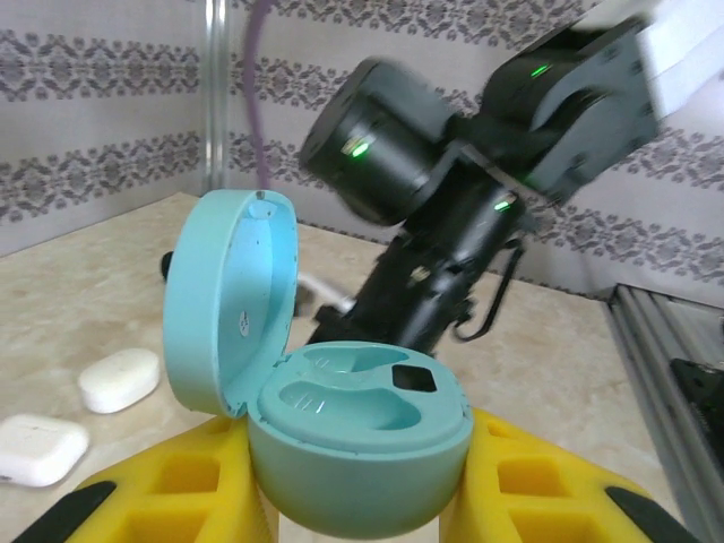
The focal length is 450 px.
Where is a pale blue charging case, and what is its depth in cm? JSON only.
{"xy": [333, 396], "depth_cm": 7.7}
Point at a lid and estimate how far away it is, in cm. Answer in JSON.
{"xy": [224, 251], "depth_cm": 6.3}
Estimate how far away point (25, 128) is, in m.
0.501
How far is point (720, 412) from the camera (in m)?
0.413
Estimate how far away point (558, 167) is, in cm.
20.9
